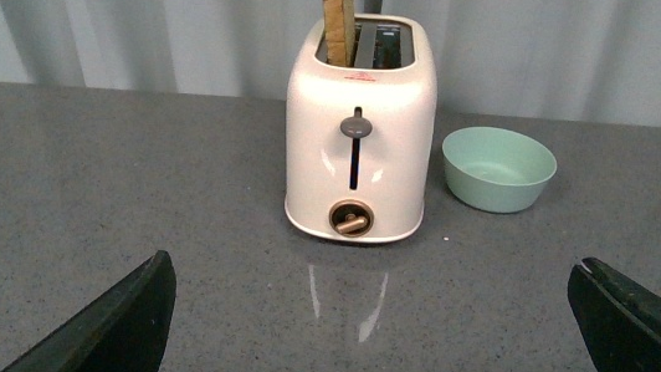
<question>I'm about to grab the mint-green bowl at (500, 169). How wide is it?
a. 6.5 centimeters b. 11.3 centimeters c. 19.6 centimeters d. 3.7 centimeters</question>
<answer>b</answer>
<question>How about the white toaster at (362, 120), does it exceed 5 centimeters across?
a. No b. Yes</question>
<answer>b</answer>
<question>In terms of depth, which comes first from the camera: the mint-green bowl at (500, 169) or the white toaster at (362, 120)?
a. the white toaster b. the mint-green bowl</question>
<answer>a</answer>
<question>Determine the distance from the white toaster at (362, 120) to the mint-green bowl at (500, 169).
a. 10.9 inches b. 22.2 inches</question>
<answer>a</answer>
